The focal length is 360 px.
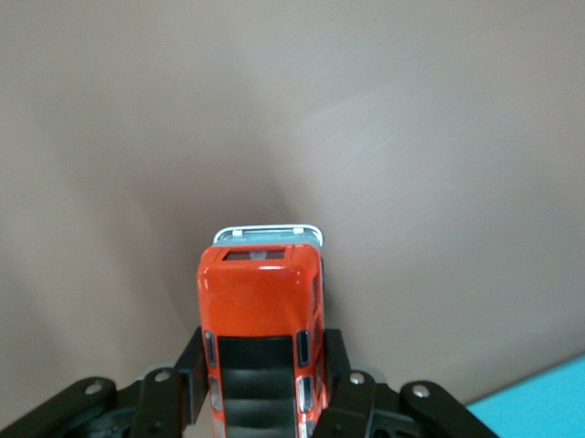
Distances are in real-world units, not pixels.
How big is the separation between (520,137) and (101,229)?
242 mm

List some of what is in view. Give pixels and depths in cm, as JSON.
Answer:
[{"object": "bus", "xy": [260, 319], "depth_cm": 12.4}, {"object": "blue box", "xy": [538, 401], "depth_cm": 21.2}]

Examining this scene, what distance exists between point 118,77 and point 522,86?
221mm

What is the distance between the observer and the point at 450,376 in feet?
0.705

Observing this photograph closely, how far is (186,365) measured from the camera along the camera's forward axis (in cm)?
12.6

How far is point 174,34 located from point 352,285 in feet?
0.558

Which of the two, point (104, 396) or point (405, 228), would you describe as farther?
point (405, 228)

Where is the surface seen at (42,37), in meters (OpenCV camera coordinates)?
(-0.135, -0.098, 0.187)

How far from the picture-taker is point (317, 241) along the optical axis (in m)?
0.162

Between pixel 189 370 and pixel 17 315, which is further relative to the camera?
pixel 17 315

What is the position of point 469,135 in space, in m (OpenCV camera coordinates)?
(0.097, -0.047, 0.196)

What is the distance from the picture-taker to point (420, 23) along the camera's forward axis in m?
0.188

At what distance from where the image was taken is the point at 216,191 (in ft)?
0.653

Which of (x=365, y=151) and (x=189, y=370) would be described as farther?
(x=365, y=151)

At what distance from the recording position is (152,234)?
0.202 meters

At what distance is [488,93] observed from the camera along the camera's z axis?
19.3 centimetres

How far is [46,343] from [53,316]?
18 mm

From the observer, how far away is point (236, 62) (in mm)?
190
